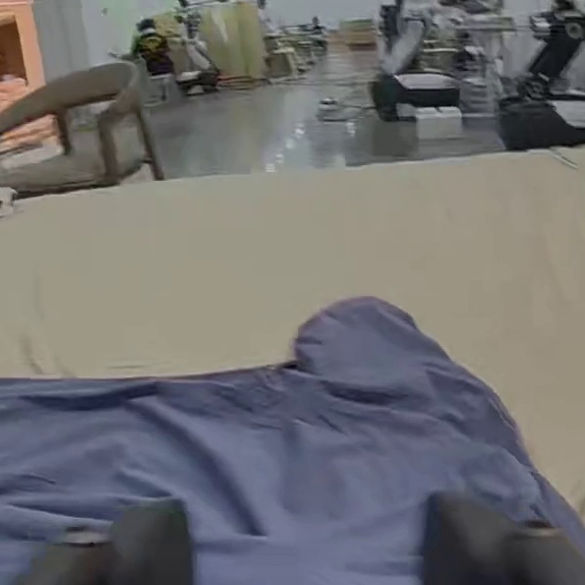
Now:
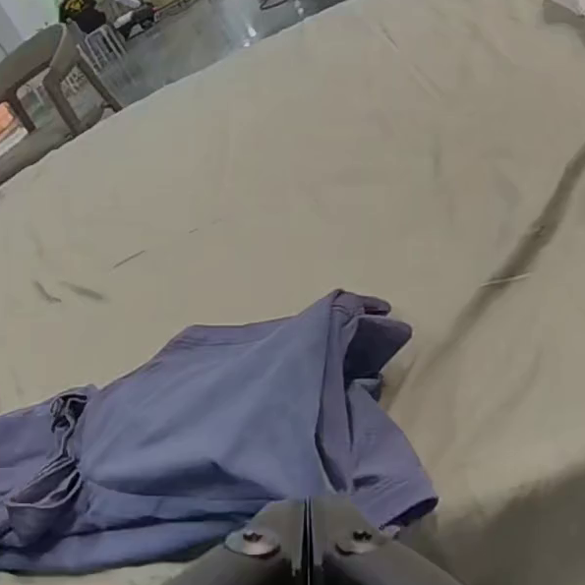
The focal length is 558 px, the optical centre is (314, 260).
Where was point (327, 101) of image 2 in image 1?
[377, 276]
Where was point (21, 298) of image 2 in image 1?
[2, 349]
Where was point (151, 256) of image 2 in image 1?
[154, 375]
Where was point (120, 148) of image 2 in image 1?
[150, 226]
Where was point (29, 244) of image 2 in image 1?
[27, 288]
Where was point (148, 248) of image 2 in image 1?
[153, 364]
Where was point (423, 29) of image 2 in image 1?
[488, 231]
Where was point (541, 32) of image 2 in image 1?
out of view
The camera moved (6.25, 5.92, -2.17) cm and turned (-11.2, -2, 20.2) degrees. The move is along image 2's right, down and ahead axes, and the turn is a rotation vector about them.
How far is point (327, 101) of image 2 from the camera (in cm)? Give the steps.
Same point in image 1: (377, 276)
Lens distortion: small
Corrected for the turn = (377, 276) rotated by (11.2, 2, -20.2) degrees = (380, 141)
Disparity in x = 380 - 327 = 53 px
Pixels from centre = 380 - 314 = 66 px
Depth = (focal length · move right - pixels from centre · move ahead) / disparity = (558 · 6.25 - 66 · (-2.17)) / 53 = (3487.5 - (-143.22)) / 53 = 3630.72 / 53 = 68.5 cm
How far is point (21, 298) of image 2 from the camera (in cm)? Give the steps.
Same point in image 1: (2, 349)
Lens distortion: too large to triangulate
Depth by eye ≈ 65.7 cm
